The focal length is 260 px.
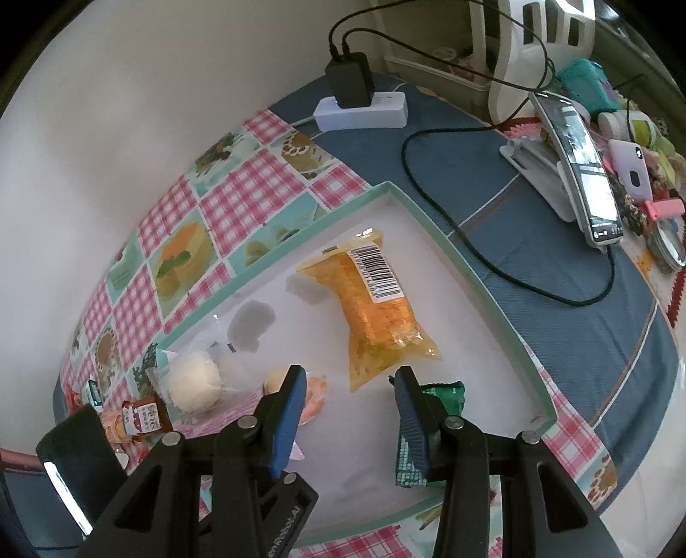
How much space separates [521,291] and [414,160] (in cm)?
16.6

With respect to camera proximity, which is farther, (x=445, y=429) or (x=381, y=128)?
(x=381, y=128)

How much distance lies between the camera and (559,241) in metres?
0.177

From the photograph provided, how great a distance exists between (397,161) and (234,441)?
27.2 cm

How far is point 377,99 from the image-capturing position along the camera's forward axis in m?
0.246

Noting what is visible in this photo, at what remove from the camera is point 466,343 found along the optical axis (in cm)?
17.7

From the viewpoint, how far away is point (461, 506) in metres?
0.041

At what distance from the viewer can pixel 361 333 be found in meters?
0.159

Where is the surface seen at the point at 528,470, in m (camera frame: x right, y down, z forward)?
(0.049, 0.046, 0.048)

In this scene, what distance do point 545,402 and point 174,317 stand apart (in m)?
0.369

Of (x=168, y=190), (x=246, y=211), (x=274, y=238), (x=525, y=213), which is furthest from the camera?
(x=168, y=190)

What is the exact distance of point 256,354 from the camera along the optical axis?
0.719 feet

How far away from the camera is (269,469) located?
5.9cm

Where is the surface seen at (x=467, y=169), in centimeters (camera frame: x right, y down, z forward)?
(12.0, -13.2, 22.0)

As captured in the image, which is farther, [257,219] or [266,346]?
[257,219]

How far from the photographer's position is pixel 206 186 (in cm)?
30.9

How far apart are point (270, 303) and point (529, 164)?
0.297m
